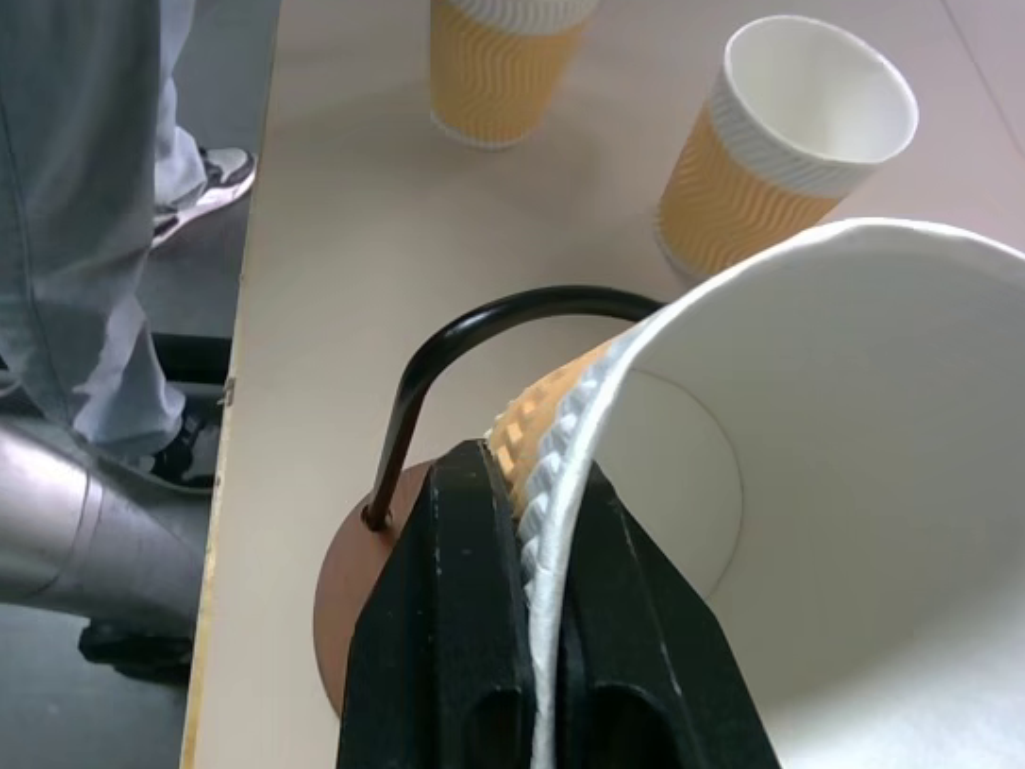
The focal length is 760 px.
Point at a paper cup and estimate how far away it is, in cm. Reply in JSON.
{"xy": [810, 110], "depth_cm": 30.0}
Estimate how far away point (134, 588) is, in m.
0.485
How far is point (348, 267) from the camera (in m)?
0.307
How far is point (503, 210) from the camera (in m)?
0.332
